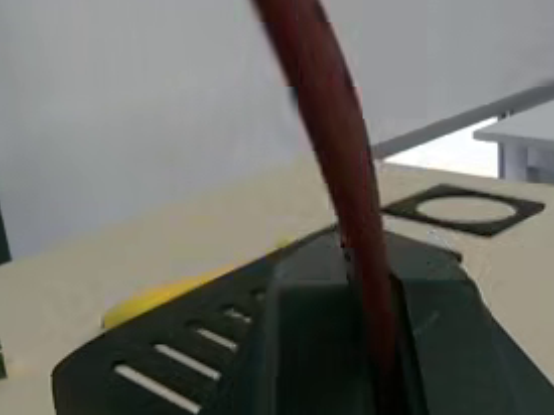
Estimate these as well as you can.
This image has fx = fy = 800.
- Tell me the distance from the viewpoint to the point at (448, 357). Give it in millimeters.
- 67 mm
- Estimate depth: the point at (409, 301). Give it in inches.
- 2.8 in
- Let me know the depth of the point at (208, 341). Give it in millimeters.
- 161 mm
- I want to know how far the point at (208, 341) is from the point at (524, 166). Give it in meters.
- 0.975 m
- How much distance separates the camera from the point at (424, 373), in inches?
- 2.6 in
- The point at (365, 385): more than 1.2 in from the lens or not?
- yes
